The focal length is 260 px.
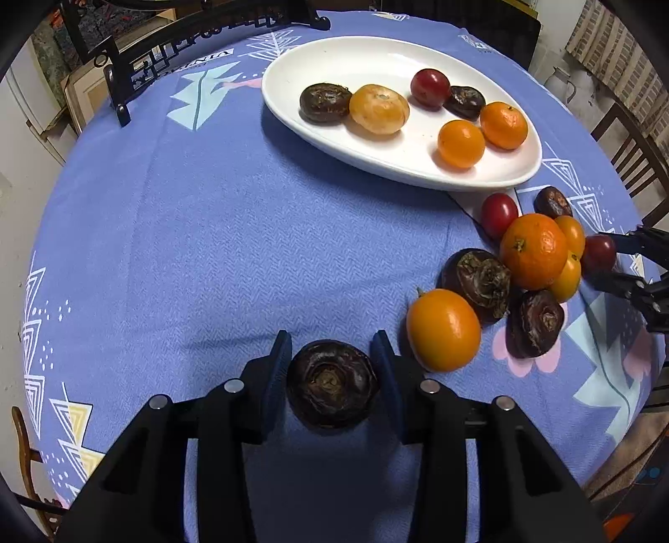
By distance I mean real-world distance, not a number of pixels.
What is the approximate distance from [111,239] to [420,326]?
0.22 metres

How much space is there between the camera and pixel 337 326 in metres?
0.13

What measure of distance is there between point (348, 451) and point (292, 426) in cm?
3.1

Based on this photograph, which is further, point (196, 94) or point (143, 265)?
point (196, 94)

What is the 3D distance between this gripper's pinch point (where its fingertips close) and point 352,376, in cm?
3.2

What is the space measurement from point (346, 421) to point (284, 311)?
64 mm

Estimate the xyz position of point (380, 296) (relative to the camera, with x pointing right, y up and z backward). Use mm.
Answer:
(26, -12, -135)

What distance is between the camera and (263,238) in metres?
0.15

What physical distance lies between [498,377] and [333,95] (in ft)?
0.70

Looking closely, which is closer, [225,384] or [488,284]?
[225,384]

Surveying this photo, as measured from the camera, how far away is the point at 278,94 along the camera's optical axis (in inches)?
6.42

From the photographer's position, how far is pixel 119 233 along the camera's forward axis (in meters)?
0.15

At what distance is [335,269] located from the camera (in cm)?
14.0

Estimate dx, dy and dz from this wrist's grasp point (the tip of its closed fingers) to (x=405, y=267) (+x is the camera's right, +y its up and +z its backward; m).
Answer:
(0.043, 0.039, -0.011)

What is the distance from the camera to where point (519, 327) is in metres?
0.12

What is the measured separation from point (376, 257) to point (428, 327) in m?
0.05

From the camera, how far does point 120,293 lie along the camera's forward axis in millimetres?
130

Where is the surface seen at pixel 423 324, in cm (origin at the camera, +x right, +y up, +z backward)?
(3.9, -2.1, -10.4)

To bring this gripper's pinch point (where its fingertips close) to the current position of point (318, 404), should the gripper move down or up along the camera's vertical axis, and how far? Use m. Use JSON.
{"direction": "down", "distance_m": 0.018}

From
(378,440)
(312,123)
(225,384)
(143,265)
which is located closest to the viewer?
(225,384)

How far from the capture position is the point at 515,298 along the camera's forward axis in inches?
5.19

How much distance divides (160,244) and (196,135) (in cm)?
11.4

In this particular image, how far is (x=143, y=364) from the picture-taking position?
0.12m

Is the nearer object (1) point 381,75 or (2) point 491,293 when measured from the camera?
(2) point 491,293

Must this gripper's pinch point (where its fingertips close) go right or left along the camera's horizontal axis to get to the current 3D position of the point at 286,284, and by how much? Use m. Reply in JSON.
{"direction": "left", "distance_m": 0.024}

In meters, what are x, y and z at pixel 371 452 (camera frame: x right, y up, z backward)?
(0.020, -0.088, -0.105)

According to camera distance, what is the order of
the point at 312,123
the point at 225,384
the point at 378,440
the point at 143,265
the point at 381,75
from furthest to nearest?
the point at 381,75 → the point at 312,123 → the point at 143,265 → the point at 378,440 → the point at 225,384
